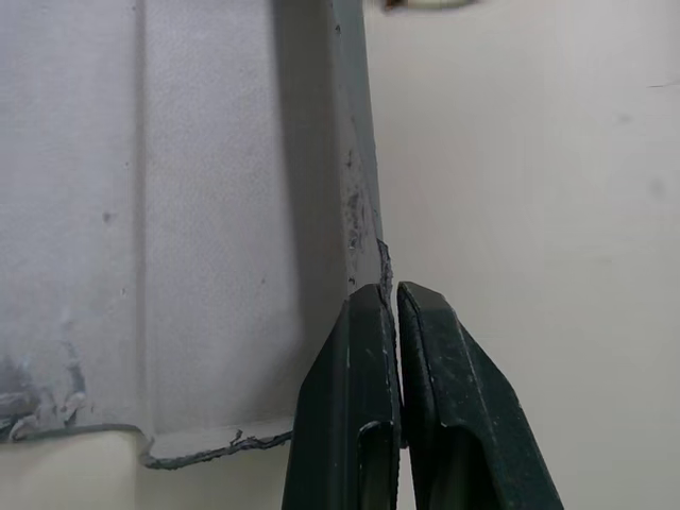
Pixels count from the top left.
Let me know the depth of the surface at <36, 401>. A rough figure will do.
10 cm
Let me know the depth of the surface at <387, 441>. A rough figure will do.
6 cm
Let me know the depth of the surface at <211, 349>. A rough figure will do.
11 cm
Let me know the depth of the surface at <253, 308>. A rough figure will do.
11 cm
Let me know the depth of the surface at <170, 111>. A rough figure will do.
13 cm
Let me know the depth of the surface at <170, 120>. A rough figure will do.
13 cm
